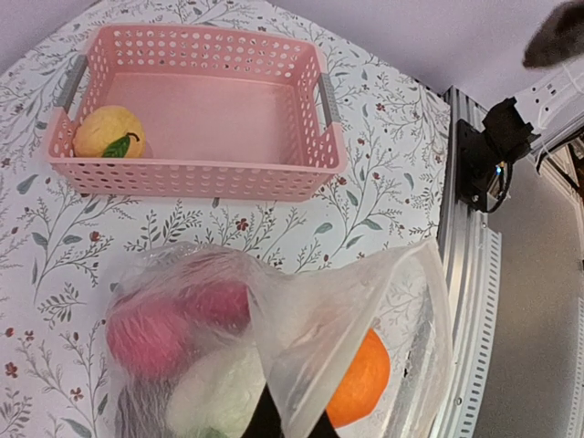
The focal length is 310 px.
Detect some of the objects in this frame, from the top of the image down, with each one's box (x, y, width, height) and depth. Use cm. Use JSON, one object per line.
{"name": "pink basket", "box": [44, 25, 303, 177], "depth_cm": 38.2}
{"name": "yellow fruit", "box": [73, 106, 72, 52], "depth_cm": 24.8}
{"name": "red fruit", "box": [180, 281, 70, 53], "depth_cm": 20.6}
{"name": "red fruit", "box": [106, 297, 84, 82], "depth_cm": 19.5}
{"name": "orange fruit", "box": [327, 329, 64, 99], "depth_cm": 16.0}

